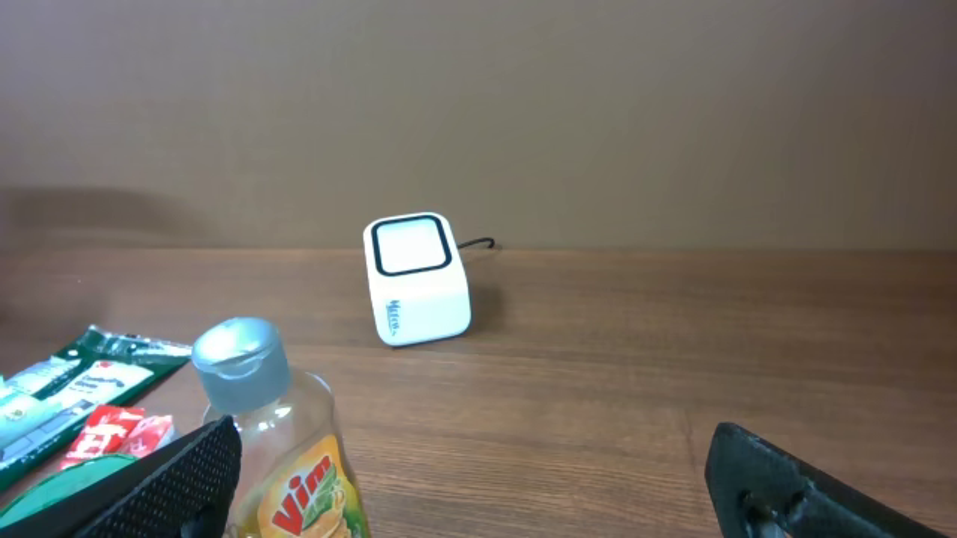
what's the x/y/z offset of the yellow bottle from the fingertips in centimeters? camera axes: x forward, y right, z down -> (10.2, -7.2, 6.0)
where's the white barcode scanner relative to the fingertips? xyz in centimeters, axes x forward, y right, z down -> (36.7, -5.7, -4.0)
